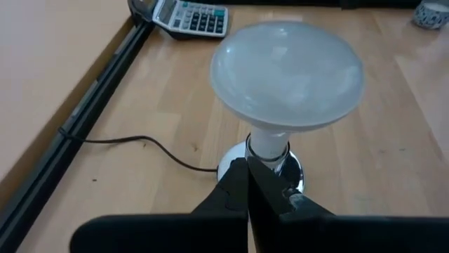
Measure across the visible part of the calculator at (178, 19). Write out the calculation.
Physical size ≈ 14.4 cm
Endpoints: (152, 16), (226, 26)
Size in pixels = √((226 − 152)² + (26 − 16)²) = 75 px
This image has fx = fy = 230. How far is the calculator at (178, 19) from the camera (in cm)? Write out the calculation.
Depth = focal length × physical size / size in pixels = 230 × 14.4 / 75 = 44.2 cm
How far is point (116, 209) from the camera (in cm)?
25.4
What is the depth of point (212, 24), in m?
0.453
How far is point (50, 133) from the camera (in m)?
0.327
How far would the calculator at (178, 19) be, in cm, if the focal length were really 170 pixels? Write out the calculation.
Depth = focal length × physical size / size in pixels = 170 × 14.4 / 75 = 32.6 cm
